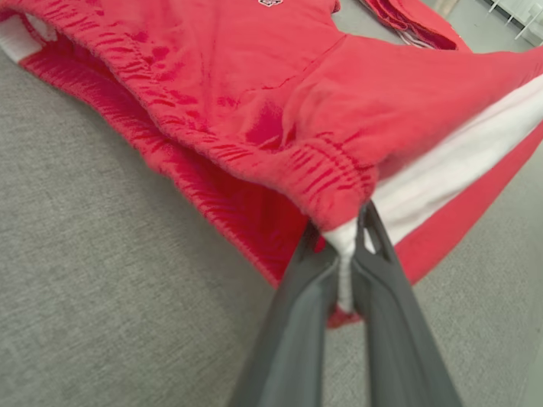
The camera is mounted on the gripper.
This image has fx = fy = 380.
- the depth at the spot at (x=412, y=8)? Round it. Write numbers in words.
- Forty-three centimetres
- For this image, determine the depth of the spot at (x=237, y=211). Round it. Write numbers in words.
- Fifteen centimetres
- I want the one farther from the camera, the spot at (x=453, y=1) or the spot at (x=382, y=326).
- The spot at (x=453, y=1)
